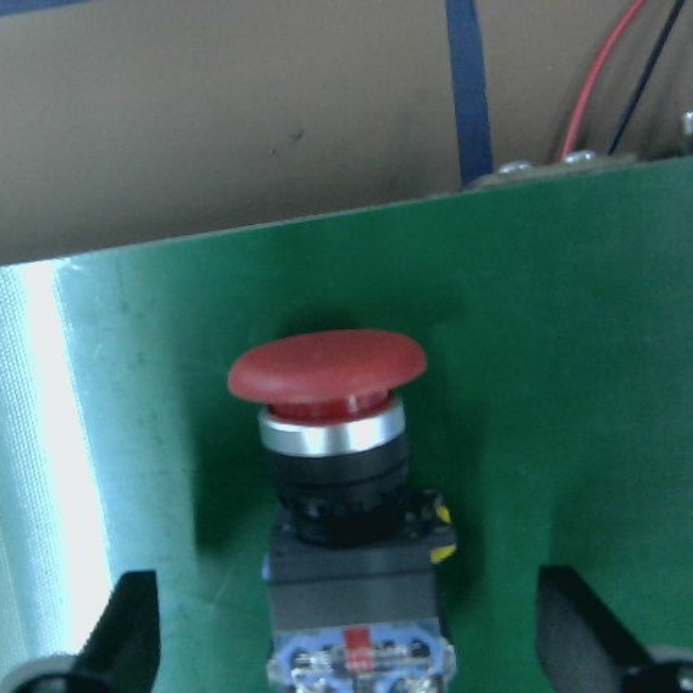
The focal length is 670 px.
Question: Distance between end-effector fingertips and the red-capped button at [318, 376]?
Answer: I estimate 59 millimeters.

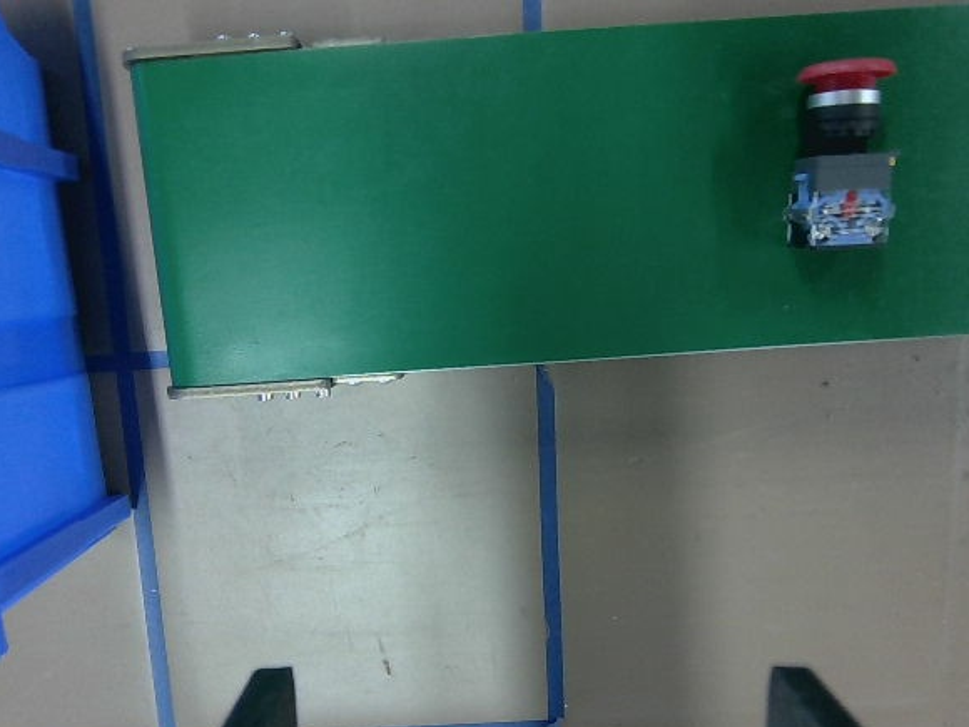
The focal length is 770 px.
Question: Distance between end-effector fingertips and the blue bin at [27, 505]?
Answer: I estimate 309 millimeters.

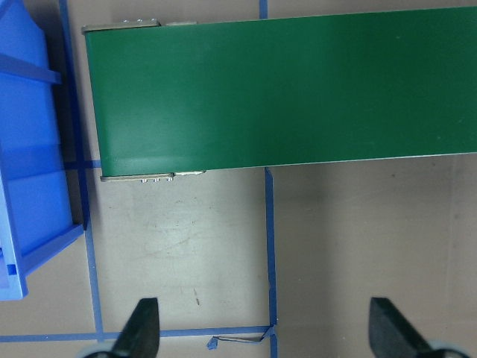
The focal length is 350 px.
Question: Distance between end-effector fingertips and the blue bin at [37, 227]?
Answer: I estimate 310 millimeters.

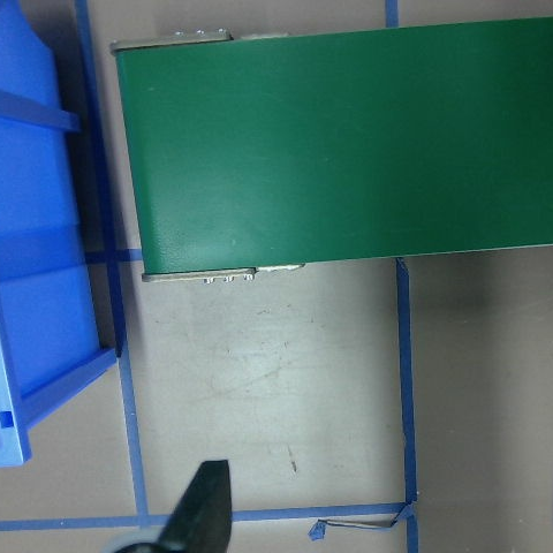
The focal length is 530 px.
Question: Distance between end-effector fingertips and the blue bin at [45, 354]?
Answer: I estimate 310 millimeters.

